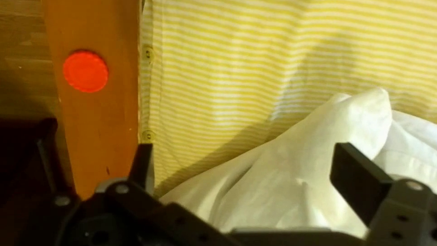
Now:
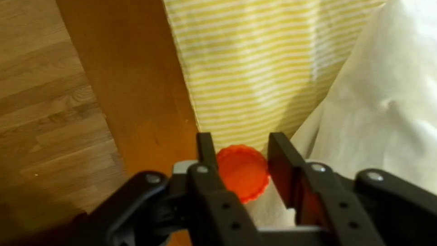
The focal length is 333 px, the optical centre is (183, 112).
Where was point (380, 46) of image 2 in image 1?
[318, 133]
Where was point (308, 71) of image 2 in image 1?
[269, 111]
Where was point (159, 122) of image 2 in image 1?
[107, 123]
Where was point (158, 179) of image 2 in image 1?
on the gripper
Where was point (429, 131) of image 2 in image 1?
[316, 220]
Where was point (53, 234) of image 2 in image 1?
[20, 124]
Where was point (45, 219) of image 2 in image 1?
[16, 109]
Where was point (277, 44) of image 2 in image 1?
[251, 79]
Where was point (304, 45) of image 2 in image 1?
[274, 90]
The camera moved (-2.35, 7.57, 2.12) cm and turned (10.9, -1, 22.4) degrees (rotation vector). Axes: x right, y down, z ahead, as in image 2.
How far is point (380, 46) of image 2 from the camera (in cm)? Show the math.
Same point in image 1: (318, 133)
Lens distortion: small
Corrected for the turn = (318, 133) rotated by (-10.9, 1, -22.4) degrees = (337, 141)
Parallax in y = 141 − 46 = 95 px
Pixels from centre = 141 − 112 = 29 px
Depth = (focal length × move down − pixels from centre × move ahead) ÷ parallax = (333 × 7.57 − 29 × 2.12) ÷ 95 = (2520.81 − 61.48) ÷ 95 = 2459.33 ÷ 95 = 25.9 cm
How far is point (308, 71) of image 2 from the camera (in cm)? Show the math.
Same point in image 1: (269, 111)
Lens distortion: small
Corrected for the turn = (269, 111) rotated by (-10.9, 1, -22.4) degrees = (281, 139)
Parallax in y = 139 − 71 = 68 px
Pixels from centre = 139 − 112 = 27 px
Depth = (focal length × move down − pixels from centre × move ahead) ÷ parallax = (333 × 7.57 − 27 × 2.12) ÷ 68 = (2520.81 − 57.24) ÷ 68 = 2463.57 ÷ 68 = 36.2 cm
